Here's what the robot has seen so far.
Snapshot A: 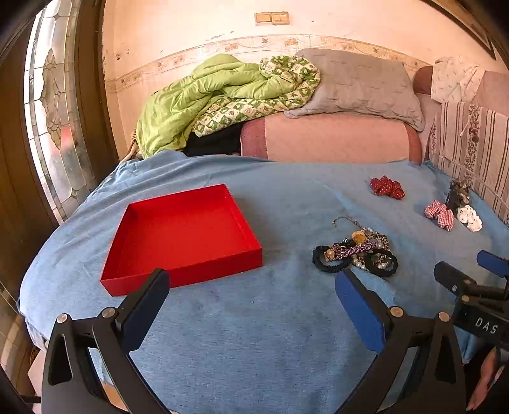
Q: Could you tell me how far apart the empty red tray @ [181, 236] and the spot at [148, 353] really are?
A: Roughly 8.5 in.
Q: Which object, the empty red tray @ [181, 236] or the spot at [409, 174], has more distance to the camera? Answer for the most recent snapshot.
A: It would be the spot at [409, 174].
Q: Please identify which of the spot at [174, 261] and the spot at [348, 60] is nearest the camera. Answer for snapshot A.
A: The spot at [174, 261] is the nearer one.
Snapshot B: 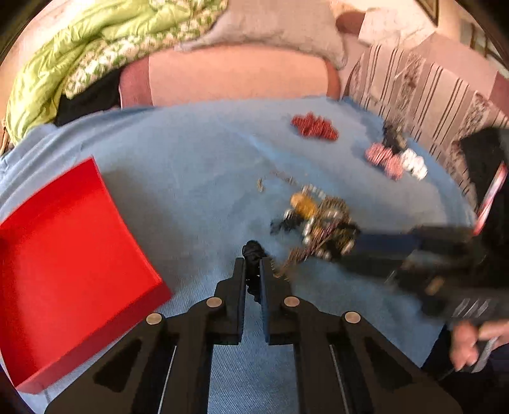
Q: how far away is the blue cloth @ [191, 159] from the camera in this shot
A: Around 10.7 in.
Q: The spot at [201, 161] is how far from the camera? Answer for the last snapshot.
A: 10.7 in.
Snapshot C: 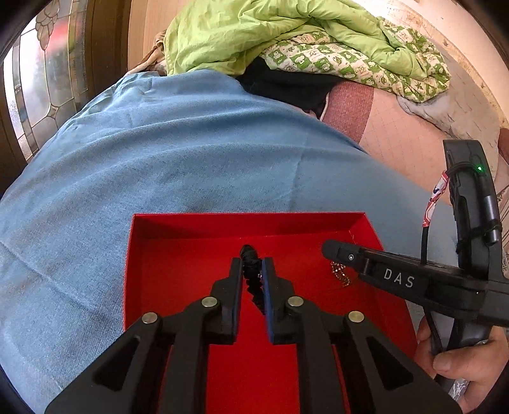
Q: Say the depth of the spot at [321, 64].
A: About 13.6 in from the camera.
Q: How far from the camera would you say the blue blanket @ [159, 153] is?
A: Roughly 8.1 in.
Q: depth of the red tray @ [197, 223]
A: Roughly 6.1 in.
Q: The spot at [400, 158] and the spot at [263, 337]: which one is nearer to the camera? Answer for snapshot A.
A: The nearer one is the spot at [263, 337].
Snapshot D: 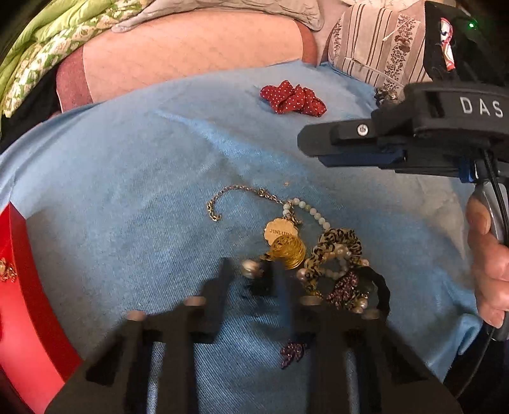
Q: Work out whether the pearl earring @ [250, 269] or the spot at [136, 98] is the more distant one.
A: The spot at [136, 98] is farther.
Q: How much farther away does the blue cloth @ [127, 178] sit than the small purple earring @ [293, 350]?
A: That's about 2.6 in.
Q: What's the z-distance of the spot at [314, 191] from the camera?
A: Estimated at 6.8 in.
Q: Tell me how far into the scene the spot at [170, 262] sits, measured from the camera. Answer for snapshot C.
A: Maybe 5.8 in.
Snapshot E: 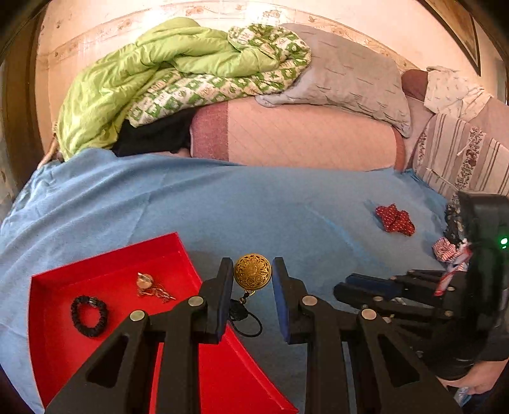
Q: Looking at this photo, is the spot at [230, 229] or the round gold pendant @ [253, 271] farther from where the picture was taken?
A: The spot at [230, 229] is the more distant one.
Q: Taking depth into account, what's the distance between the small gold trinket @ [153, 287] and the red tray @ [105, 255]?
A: roughly 2.8 in
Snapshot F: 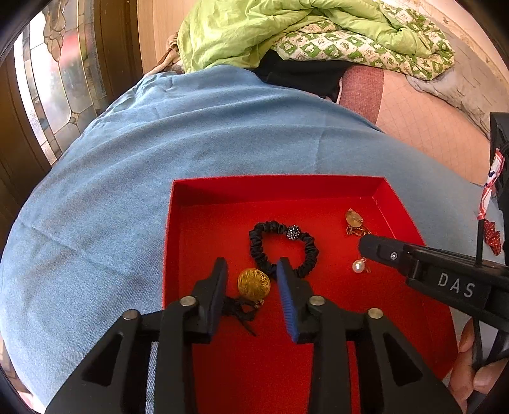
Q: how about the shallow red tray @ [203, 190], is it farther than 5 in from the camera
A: yes
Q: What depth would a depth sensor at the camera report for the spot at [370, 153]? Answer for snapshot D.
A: 3.2 in from the camera.
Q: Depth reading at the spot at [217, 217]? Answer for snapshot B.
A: Around 8.2 in.
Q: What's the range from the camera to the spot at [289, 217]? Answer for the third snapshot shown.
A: The depth is 7.0 in.
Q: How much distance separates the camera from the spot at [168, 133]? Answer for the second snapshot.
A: Its depth is about 12.8 in.
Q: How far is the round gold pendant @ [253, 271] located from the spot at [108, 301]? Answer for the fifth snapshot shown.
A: ~7.4 in
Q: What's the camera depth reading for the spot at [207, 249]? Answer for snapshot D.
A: Depth: 5.2 in.
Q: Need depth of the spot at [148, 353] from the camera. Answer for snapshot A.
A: Roughly 6.1 in.
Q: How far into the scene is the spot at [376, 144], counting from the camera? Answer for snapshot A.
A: Looks like 24.9 in.
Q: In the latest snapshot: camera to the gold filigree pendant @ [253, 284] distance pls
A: Somewhere near 5.4 in.
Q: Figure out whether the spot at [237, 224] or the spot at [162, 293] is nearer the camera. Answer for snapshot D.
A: Looks like the spot at [162, 293].
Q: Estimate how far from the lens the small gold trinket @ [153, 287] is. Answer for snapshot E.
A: Around 7.7 in.
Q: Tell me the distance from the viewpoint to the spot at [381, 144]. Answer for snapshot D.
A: Estimated at 2.7 in.
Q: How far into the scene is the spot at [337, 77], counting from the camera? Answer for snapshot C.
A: Approximately 14.8 in.
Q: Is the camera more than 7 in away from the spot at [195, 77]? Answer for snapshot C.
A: yes
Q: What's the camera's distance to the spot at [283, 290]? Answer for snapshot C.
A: Roughly 3.4 in.
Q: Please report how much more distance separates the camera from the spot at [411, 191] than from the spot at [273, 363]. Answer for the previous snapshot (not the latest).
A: My estimate is 13.2 in.
